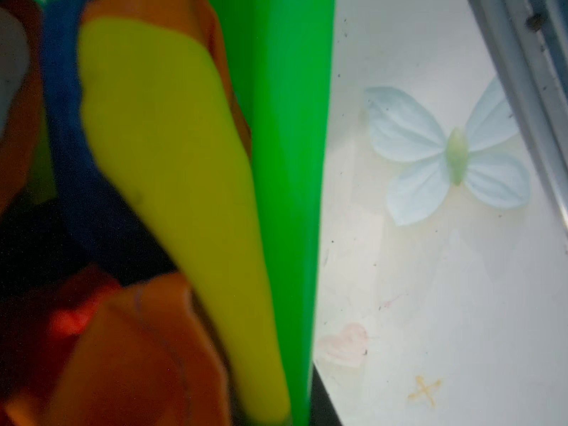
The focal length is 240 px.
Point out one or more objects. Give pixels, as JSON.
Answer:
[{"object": "rainbow shorts", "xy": [166, 166]}]

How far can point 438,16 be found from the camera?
0.146m

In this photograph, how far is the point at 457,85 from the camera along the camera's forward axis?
0.496 feet

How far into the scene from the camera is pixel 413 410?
0.180 meters

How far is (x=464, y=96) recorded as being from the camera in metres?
0.152

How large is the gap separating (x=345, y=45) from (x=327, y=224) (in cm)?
10.3

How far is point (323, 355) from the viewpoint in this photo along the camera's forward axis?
0.176 metres

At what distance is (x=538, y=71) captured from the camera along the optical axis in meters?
0.150

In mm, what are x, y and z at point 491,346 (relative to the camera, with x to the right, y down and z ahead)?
(144, 87, 172)

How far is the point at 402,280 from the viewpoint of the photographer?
167 millimetres

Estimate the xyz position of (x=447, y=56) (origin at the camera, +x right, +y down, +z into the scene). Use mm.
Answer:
(96, -86, 149)

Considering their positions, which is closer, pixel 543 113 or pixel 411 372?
pixel 543 113

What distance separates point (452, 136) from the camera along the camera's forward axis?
15.5cm

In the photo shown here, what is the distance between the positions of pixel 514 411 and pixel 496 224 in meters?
0.134

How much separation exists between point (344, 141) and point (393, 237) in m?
0.068

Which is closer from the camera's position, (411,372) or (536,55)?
(536,55)

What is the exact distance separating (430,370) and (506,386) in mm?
54
